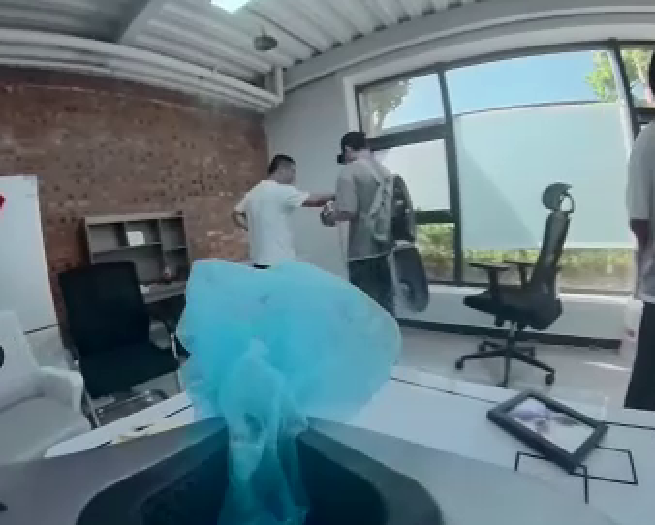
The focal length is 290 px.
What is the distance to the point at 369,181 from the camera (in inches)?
73.98

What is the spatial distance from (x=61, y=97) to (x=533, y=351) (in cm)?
410.9

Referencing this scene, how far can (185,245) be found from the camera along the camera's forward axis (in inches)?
94.77

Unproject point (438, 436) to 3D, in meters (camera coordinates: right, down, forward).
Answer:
(0.169, 0.246, 0.386)

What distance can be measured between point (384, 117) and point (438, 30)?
102.6 cm

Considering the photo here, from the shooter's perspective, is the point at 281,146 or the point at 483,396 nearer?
the point at 483,396

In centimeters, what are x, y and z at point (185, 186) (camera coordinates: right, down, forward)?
(-132.2, -73.6, 252.9)

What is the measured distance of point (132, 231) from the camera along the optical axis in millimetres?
2032

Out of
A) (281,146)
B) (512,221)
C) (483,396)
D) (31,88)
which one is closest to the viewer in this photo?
(483,396)

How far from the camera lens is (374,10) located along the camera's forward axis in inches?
86.34

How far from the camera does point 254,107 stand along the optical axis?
10.467 feet

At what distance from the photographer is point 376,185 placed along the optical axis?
1876 mm

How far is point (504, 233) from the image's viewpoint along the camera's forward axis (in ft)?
8.790

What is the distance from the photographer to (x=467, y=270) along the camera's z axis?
2.887 meters

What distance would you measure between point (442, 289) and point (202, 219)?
2450 mm

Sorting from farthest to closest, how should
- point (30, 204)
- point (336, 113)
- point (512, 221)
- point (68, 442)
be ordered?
point (336, 113) > point (512, 221) > point (30, 204) > point (68, 442)

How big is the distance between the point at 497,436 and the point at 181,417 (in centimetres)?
49.5

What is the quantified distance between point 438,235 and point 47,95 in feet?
11.928

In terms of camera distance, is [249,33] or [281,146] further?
[281,146]

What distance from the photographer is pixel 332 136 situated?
10.146 ft

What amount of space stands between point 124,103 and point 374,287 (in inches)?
99.19

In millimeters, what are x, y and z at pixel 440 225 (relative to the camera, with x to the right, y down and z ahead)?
(1141, -369, 2961)

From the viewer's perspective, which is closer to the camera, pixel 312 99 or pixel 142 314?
pixel 142 314
